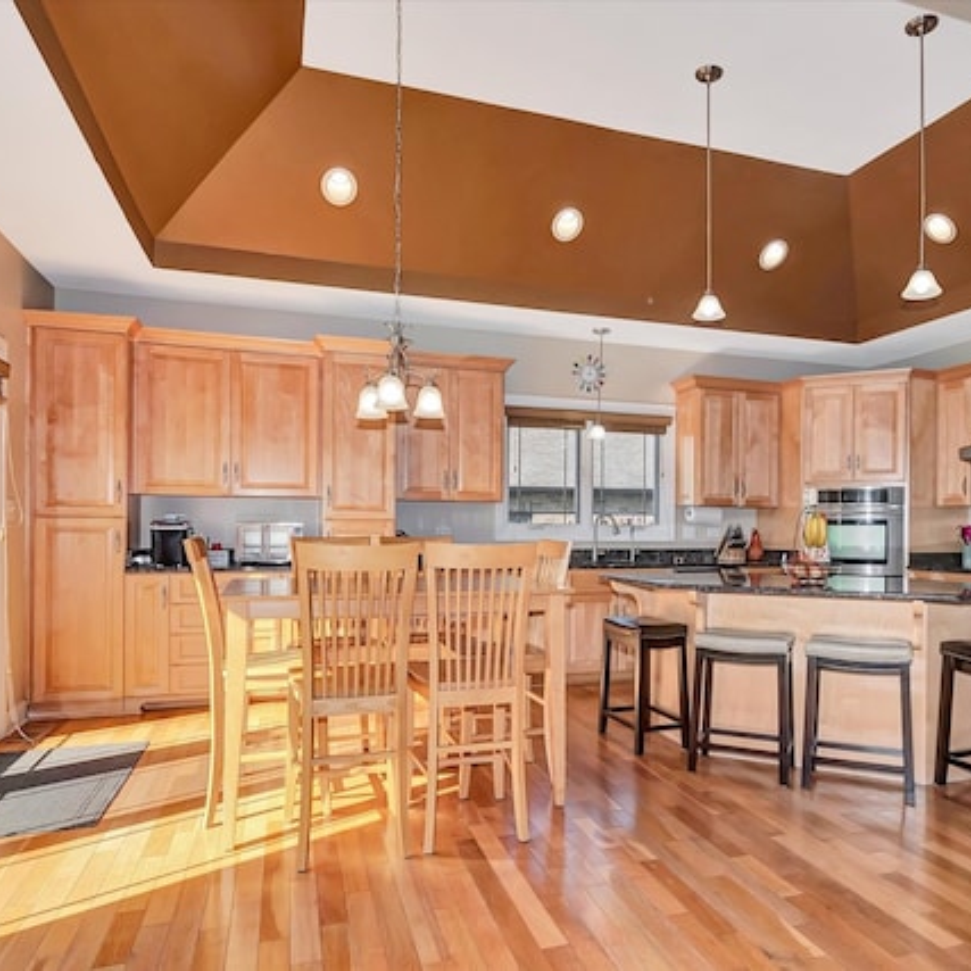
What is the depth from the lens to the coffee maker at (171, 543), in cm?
489.5
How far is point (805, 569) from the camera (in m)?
4.059
